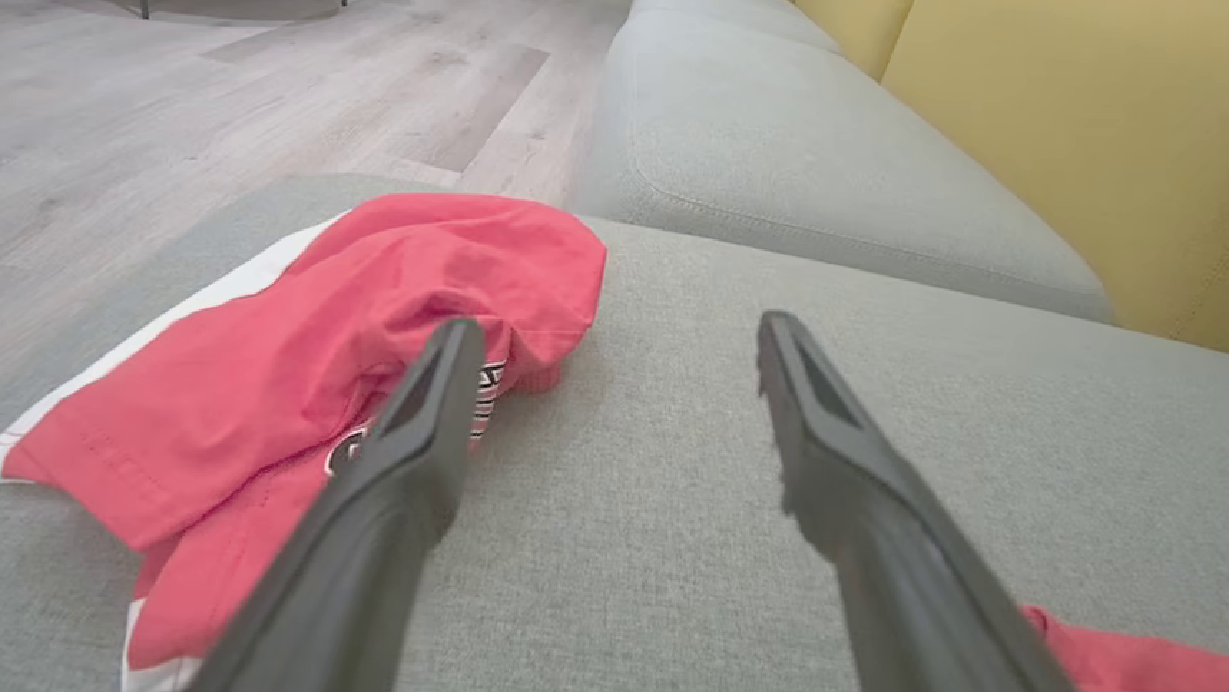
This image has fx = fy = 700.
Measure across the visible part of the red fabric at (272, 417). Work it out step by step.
Physical size ≈ 21.4 cm
Endpoints: (119, 537), (545, 206)
Apparent size = √((545 - 119)² + (537 - 206)²) = 539 px
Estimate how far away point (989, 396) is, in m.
0.38
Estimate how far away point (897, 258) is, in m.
0.69
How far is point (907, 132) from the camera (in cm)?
101.1
